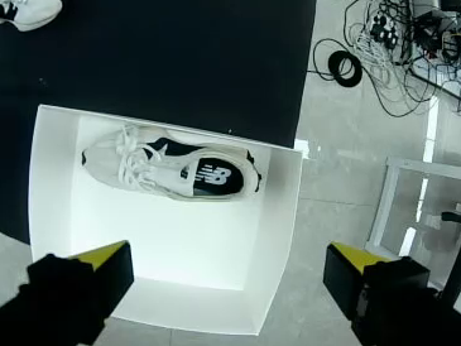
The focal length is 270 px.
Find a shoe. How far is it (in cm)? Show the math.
Location: (137, 158)
Edges: (165, 195), (176, 140)
Apparent size = √((176 - 165)² + (195 - 140)²) = 56 px
Physical size ≈ 8.4 cm
Distance from the camera = focal length · physical size / apparent size = 270 · 8.4 / 56 = 40.5 cm
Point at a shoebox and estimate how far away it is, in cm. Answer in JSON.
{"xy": [210, 260], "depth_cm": 48.1}
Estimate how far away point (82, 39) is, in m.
0.434
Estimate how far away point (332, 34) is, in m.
1.245
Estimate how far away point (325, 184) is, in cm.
130.2
